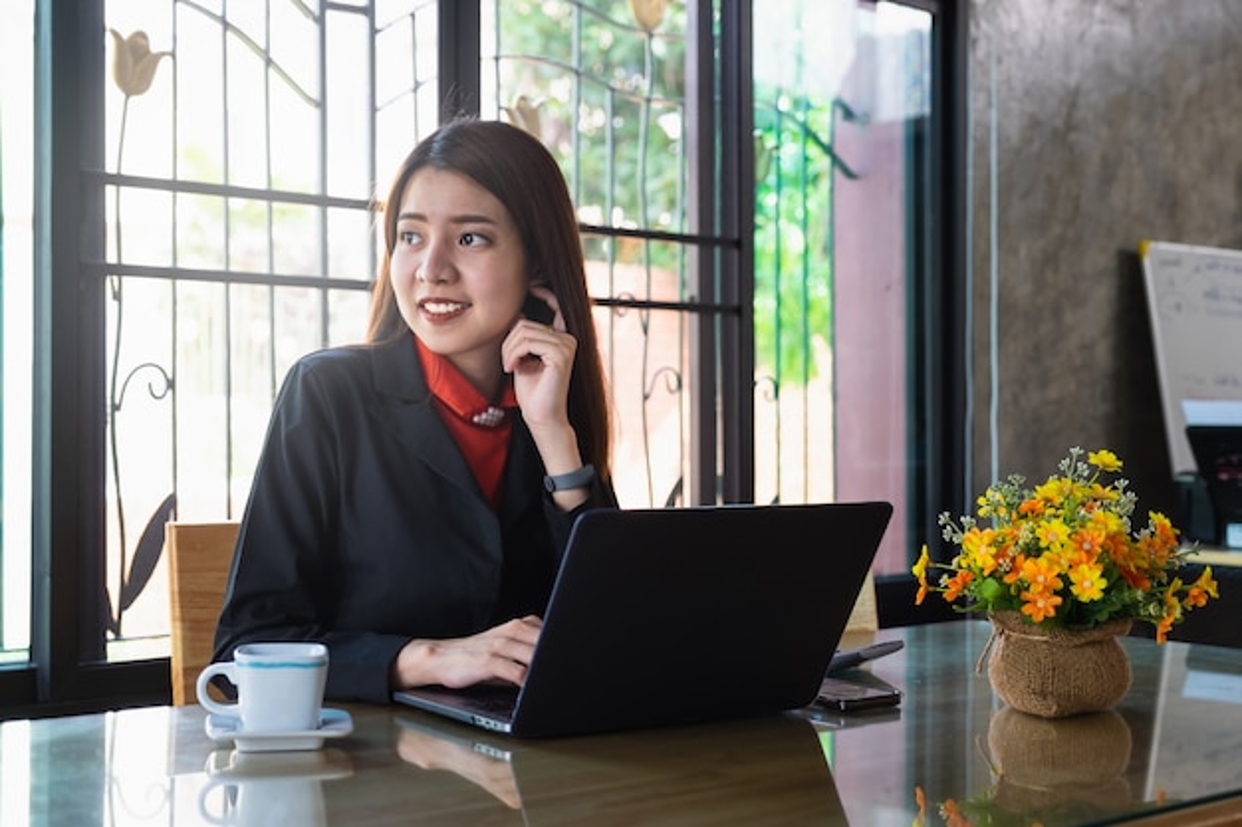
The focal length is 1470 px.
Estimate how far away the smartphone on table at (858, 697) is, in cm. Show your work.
Opposite edges: (818, 692), (900, 703)
Real size ≈ 8.9 cm
Size in the image = √((900 − 818)² + (703 − 692)²) = 83 px
Distance from the camera = focal length × real size ÷ size in the image = 1470 × 8.9 ÷ 83 = 157.6 cm
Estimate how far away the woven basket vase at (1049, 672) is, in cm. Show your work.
Opposite edges: (985, 667), (1131, 668)
Real size ≈ 15.3 cm
Size in the image = √((1131 − 985)² + (668 − 667)²) = 146 px
Distance from the camera = focal length × real size ÷ size in the image = 1470 × 15.3 ÷ 146 = 154.0 cm
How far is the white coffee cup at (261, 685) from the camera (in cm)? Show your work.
Opposite edges: (196, 686), (325, 686)
Real size ≈ 11.7 cm
Size in the image = 325 − 196 = 129 px
Distance from the camera = focal length × real size ÷ size in the image = 1470 × 11.7 ÷ 129 = 133.3 cm
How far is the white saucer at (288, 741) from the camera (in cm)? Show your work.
Opposite edges: (205, 734), (353, 725)
Real size ≈ 13.3 cm
Size in the image = √((353 − 205)² + (734 − 725)²) = 148 px
Distance from the camera = focal length × real size ÷ size in the image = 1470 × 13.3 ÷ 148 = 132.1 cm
